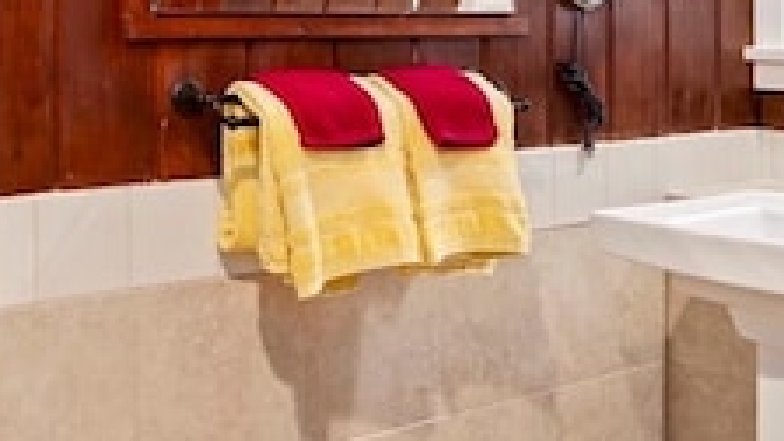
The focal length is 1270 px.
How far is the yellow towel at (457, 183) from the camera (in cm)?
204.1
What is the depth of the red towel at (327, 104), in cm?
192.3
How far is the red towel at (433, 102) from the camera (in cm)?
206.1
